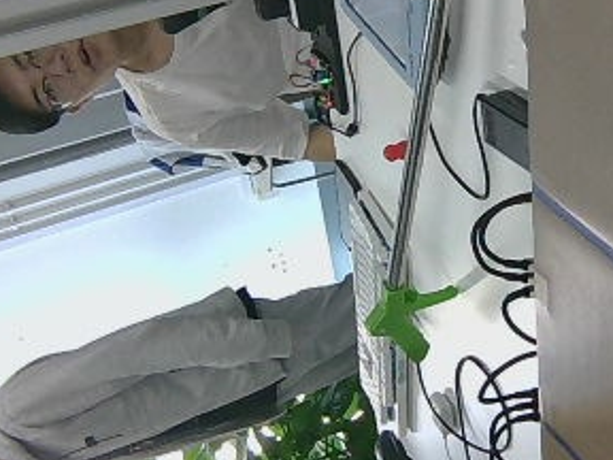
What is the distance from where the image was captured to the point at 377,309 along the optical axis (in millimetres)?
1126

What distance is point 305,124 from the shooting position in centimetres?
179.1

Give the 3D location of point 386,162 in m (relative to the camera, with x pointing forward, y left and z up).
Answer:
(1.242, -0.100, 0.084)

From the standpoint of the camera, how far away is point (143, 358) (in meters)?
1.85

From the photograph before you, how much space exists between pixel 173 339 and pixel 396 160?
80.7 cm

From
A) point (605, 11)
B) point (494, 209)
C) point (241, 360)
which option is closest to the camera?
point (605, 11)

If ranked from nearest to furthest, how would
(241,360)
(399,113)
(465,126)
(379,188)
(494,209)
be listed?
(494,209) → (465,126) → (399,113) → (379,188) → (241,360)

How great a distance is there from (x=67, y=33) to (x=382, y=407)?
1109 millimetres

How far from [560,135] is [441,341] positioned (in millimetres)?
631

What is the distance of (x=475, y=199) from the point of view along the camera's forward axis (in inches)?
39.29

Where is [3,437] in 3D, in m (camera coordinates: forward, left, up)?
(1.836, 0.521, -0.361)

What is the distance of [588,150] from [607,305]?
0.12 metres

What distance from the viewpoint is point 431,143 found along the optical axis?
1.08 meters

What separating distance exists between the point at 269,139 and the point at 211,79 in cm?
19.1

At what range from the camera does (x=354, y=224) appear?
4.526 feet

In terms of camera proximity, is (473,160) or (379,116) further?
(379,116)

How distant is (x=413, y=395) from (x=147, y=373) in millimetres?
600

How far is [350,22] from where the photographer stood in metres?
1.20

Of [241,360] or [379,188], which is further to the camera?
[241,360]

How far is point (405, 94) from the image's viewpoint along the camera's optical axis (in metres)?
1.09

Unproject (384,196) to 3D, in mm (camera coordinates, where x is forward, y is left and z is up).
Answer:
(1296, -101, 43)

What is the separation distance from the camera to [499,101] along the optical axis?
33.68 inches
